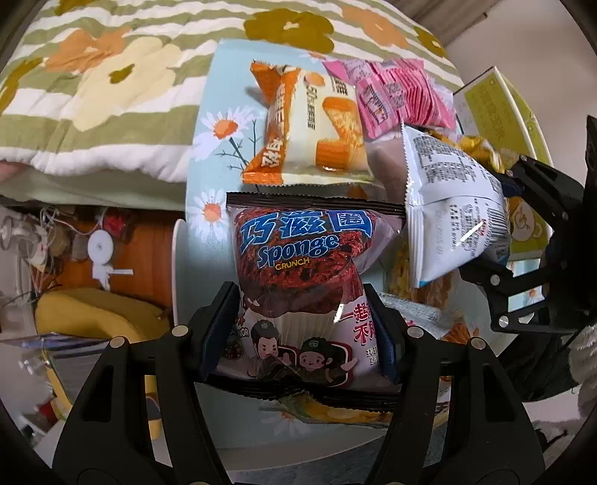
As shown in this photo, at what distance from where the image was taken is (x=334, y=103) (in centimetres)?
15.0

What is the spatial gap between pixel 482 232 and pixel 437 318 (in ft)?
0.242

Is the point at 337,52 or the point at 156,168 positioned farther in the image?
the point at 337,52

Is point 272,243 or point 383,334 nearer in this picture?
point 383,334

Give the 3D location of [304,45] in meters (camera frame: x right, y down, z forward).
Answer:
(0.013, -0.471, 0.453)

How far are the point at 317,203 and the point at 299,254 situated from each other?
0.128 ft

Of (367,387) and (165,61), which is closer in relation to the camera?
(367,387)

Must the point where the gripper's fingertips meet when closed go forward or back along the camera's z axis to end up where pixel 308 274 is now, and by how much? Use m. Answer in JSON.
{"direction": "back", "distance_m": 0.043}

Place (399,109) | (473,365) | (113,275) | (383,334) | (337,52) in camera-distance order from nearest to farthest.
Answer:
(473,365) → (383,334) → (399,109) → (337,52) → (113,275)

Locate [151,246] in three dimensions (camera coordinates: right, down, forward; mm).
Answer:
(-569, 68, 754)

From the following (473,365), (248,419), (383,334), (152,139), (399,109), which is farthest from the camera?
(152,139)

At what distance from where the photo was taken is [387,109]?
0.195 m

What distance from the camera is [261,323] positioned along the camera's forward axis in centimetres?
8.0

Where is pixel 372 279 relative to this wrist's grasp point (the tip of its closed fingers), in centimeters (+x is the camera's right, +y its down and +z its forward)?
(6.7, 1.1, 6.7)

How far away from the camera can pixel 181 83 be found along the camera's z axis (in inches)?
12.82

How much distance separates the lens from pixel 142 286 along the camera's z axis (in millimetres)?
723

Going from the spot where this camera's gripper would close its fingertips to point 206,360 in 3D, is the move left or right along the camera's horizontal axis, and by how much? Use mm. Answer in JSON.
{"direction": "left", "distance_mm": 31}

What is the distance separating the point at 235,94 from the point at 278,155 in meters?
0.099

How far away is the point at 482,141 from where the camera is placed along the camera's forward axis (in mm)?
193

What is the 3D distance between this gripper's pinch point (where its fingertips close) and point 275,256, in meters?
0.043

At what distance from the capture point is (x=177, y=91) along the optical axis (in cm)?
32.3

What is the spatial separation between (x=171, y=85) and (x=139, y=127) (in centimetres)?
10.9

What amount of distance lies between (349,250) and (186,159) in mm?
335

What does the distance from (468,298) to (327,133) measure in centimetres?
28.4

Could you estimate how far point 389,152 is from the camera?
0.623ft

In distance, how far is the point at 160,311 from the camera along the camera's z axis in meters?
0.603

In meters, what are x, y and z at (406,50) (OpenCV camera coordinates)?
(0.412, -0.686, 0.612)
